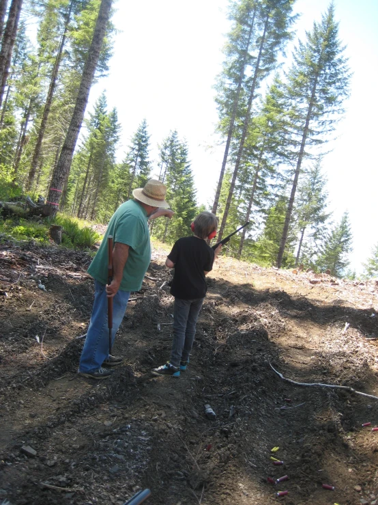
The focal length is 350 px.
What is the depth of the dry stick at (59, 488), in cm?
224.6
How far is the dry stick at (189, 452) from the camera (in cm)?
300.6
